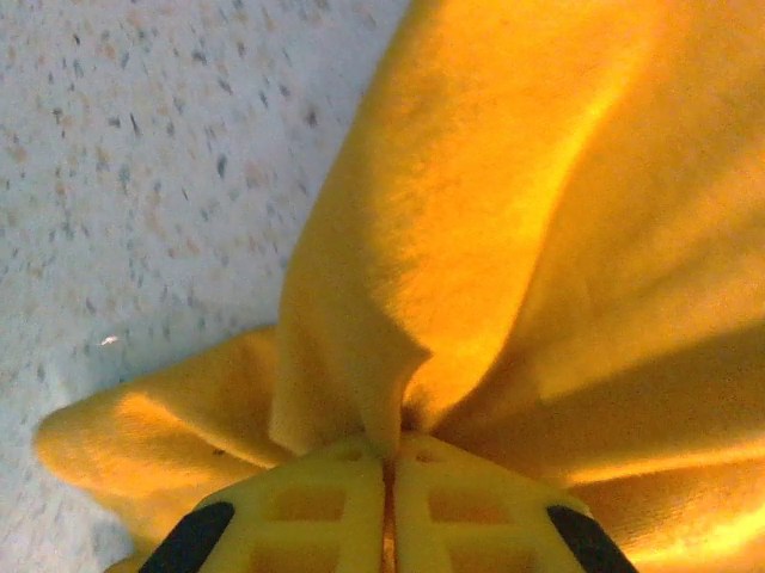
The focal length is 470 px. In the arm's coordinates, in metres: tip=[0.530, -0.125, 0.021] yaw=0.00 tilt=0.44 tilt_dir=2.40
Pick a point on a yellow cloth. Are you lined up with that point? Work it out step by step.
Yellow cloth: pixel (359, 358)
Going straight down, the gripper lands at: (395, 446)
Error right in the picture ≈ -0.005 m
Error up in the picture ≈ 0.021 m
Picture right, in the arm's axes = (cos(yaw), sin(yaw)) = (cos(0.00), sin(0.00)) = (1.000, 0.000)
Picture up, in the arm's axes = (-sin(yaw), cos(yaw)) = (0.000, 1.000)
Move = error right × picture right + error up × picture up = -0.005 × (1.000, 0.000) + 0.021 × (0.000, 1.000) = (-0.005, 0.021) m
Target = tip + move = (0.530, -0.125) + (-0.005, 0.021) = (0.525, -0.104) m
Length of the move = √((-0.005)² + 0.021²) = 0.022 m
Lined up (within 0.02 m)? 0.022 ≥ 0.02, so no
